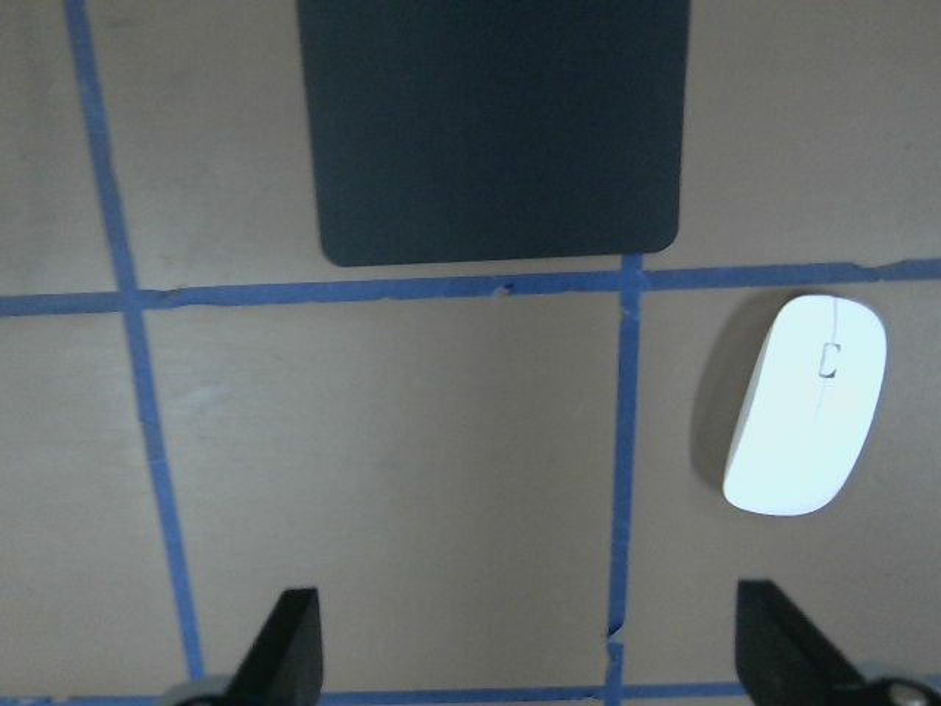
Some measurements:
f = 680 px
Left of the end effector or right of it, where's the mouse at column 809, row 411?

Pretty sure it's right.

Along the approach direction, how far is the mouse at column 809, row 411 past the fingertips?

It's 15.6 cm.

